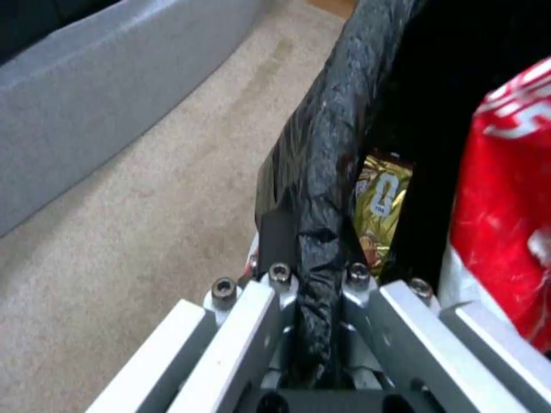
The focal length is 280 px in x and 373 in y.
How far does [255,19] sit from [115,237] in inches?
21.99

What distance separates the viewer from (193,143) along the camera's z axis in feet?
1.91

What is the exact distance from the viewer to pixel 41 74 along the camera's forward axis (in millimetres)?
380

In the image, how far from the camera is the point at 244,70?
0.71 m

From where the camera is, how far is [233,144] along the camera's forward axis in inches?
23.36

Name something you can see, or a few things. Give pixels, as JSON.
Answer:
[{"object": "brown-yellow snack wrapper", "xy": [379, 207]}]

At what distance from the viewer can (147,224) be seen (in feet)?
1.59

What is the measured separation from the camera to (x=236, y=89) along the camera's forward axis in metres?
0.68

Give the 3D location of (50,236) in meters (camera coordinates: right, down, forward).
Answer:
(-0.368, 0.038, 0.453)

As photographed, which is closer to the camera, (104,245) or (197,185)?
(104,245)

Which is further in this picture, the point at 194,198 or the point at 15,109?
the point at 194,198

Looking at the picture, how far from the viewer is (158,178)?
53.1 cm

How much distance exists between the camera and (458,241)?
4.33 inches

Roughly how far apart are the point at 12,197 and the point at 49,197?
5.1cm

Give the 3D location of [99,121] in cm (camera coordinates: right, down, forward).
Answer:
(-30.4, -10.9, 47.9)

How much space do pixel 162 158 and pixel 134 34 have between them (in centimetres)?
17.0

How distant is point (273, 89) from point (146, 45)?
0.30 meters

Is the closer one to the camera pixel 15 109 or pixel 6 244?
pixel 15 109
